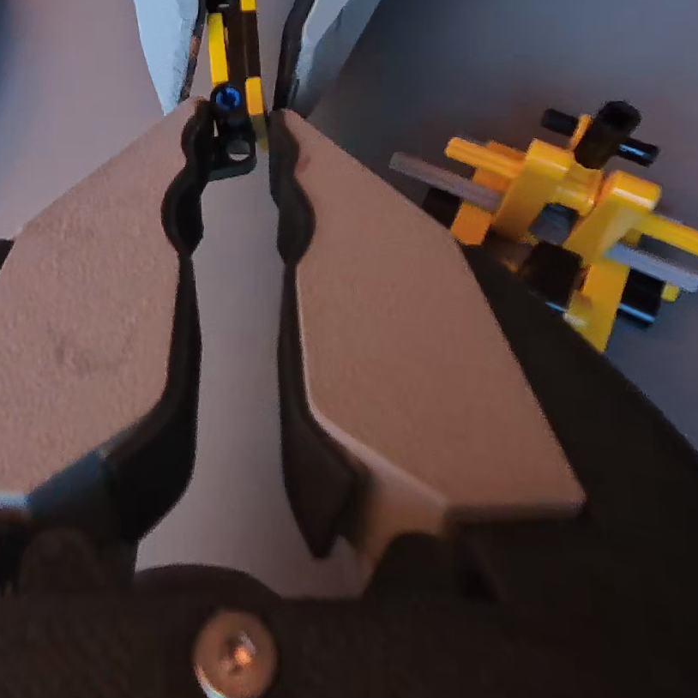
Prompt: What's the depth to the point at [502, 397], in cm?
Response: I'd say 8.1 cm.

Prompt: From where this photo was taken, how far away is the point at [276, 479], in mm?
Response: 166 mm.

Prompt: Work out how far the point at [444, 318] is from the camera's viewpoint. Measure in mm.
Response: 88 mm or so.

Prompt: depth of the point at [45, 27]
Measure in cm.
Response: Close to 18.6 cm.

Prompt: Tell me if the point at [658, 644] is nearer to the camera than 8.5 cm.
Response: yes

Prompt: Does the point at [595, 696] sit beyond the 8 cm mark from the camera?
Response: no

